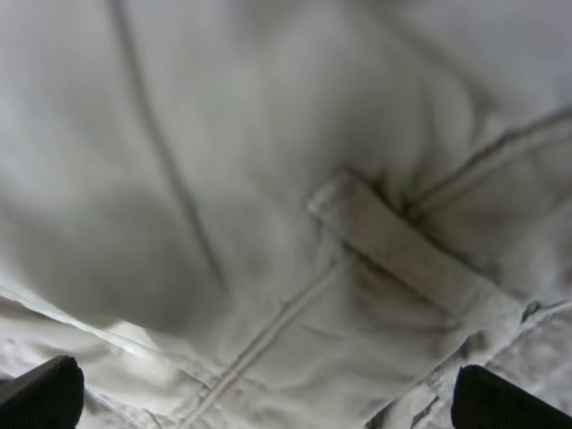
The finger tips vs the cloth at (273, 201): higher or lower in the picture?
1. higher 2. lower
2
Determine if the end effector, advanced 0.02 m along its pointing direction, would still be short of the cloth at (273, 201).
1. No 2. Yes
2
